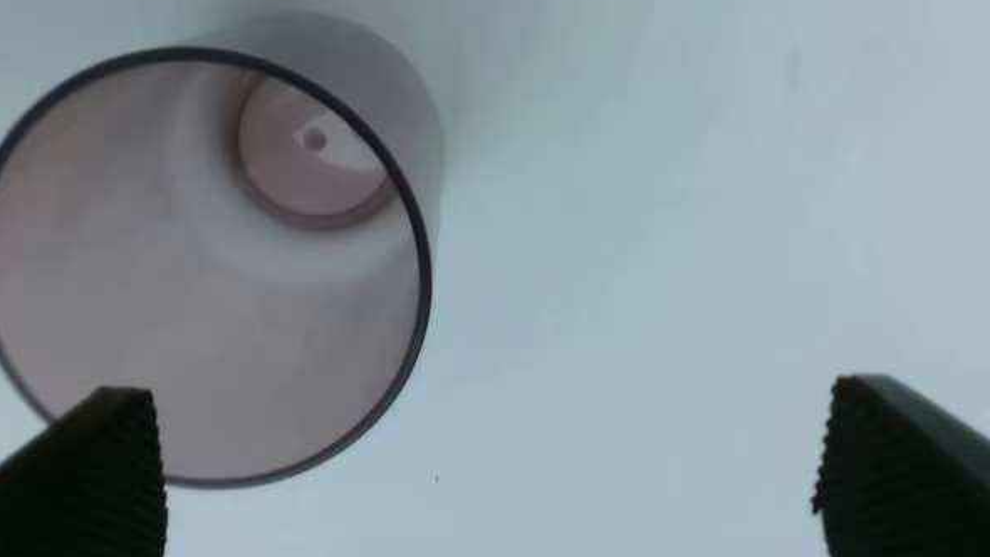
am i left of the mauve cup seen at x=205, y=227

No

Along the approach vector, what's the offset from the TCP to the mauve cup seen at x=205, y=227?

It's 9.8 centimetres.

